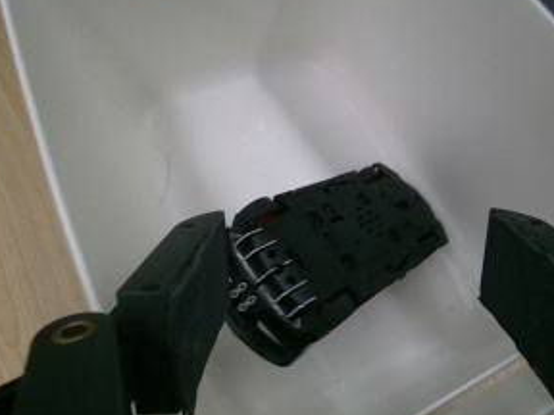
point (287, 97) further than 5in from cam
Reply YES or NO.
YES.
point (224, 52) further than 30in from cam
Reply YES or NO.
NO.
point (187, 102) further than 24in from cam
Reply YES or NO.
NO.
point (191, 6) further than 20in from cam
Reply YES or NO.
NO.
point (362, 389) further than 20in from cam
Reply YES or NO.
NO.
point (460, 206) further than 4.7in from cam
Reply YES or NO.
YES.
